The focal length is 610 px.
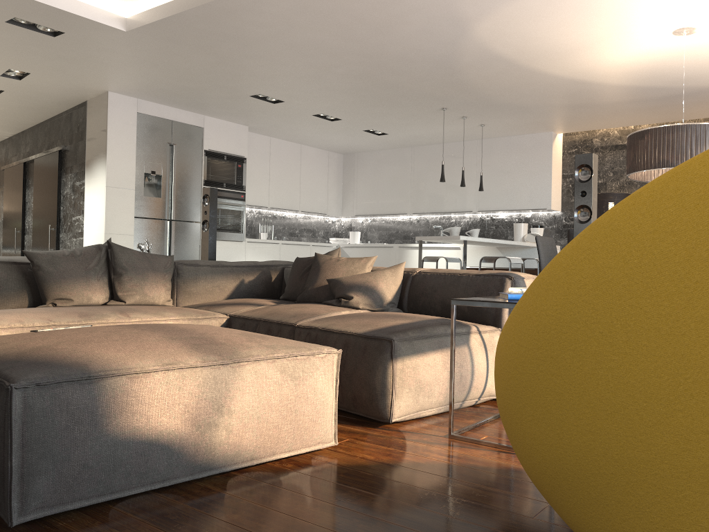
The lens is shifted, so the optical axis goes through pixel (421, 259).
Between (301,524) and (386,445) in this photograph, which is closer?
(301,524)

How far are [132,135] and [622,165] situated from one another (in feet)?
19.5

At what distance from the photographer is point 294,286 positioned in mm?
4103

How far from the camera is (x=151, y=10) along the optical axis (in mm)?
4655

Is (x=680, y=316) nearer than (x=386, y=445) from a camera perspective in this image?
Yes

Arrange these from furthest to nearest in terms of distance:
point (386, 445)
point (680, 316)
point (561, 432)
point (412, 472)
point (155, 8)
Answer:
point (155, 8) → point (386, 445) → point (412, 472) → point (561, 432) → point (680, 316)

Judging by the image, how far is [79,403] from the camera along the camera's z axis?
5.28 feet

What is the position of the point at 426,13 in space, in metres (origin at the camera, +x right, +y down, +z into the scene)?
(0.04, -1.77, 4.37)

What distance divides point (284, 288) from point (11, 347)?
262cm

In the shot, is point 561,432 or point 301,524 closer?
point 561,432

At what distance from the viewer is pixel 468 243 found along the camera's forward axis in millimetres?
7081

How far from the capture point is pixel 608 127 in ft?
25.4

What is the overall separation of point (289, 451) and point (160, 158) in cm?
593

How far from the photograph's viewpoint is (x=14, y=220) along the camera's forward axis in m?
8.85

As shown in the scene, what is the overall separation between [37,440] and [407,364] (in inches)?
55.8

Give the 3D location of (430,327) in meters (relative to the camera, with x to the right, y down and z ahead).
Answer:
(0.04, 0.31, 2.81)

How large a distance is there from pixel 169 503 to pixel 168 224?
6082 millimetres

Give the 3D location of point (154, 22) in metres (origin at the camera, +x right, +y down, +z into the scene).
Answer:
(-2.04, -1.81, 4.65)

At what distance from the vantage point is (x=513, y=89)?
6171 mm

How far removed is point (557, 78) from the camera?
5.80 metres

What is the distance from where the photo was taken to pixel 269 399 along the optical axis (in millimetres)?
2003

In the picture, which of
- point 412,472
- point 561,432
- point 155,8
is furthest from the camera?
point 155,8

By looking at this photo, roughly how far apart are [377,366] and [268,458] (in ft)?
2.21
